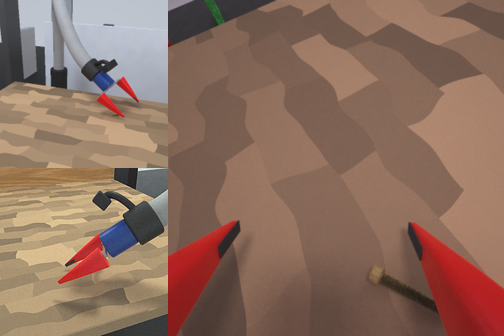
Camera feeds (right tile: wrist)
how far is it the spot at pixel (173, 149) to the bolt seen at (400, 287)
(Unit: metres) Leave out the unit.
0.243

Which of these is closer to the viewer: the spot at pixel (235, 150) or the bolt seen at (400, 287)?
bolt seen at (400, 287)

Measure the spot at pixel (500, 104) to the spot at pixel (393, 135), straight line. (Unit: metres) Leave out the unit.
0.084

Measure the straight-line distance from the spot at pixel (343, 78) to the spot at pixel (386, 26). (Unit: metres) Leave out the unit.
0.099

